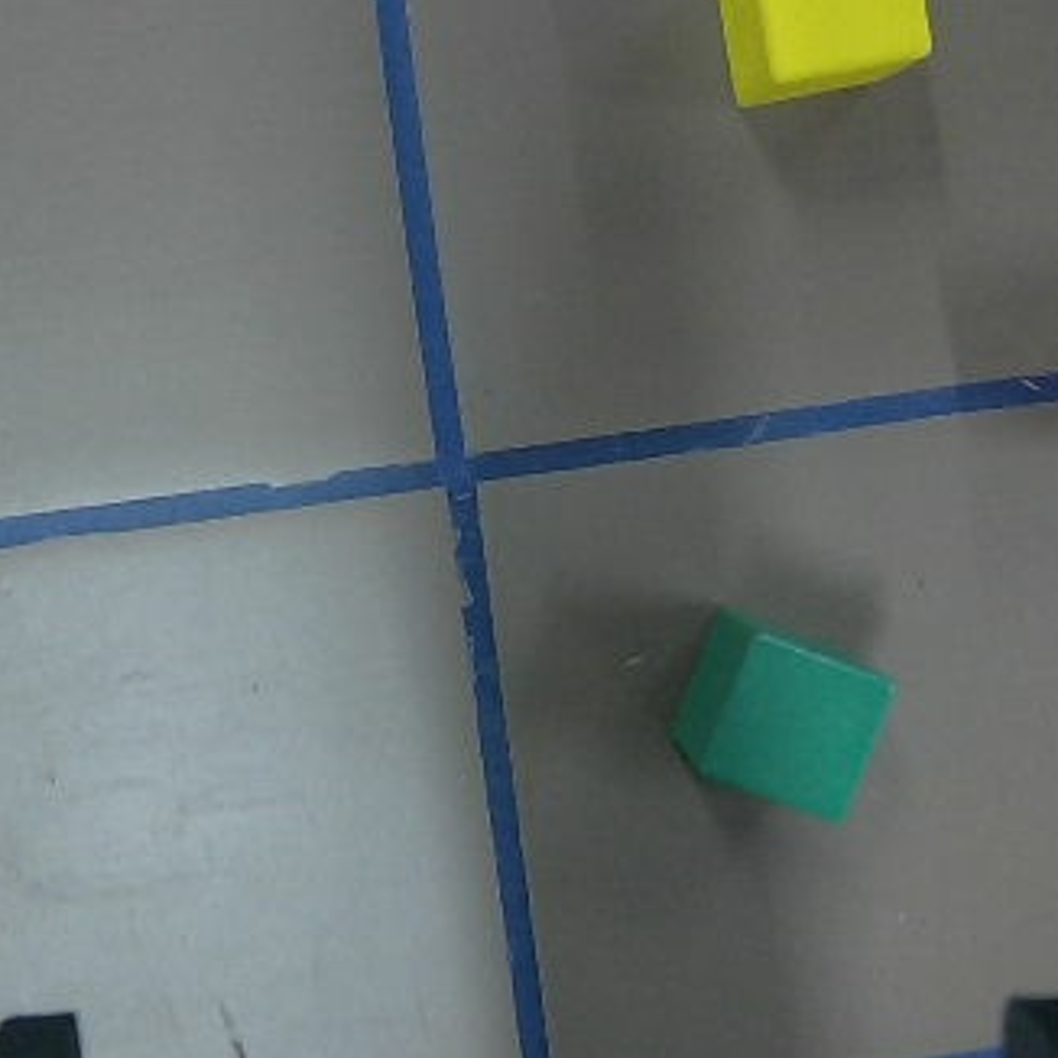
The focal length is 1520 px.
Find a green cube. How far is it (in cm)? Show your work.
Location: (777, 718)
Edges: (692, 683), (873, 756)
Size in pixels = √((873 − 692)² + (756 − 683)²) = 195 px
Physical size ≈ 6.0 cm
Distance from the camera = focal length × physical size ÷ size in pixels = 1520 × 6.0 ÷ 195 = 46.8 cm
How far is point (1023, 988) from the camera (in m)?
0.540
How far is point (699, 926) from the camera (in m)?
0.531
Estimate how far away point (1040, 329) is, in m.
0.504
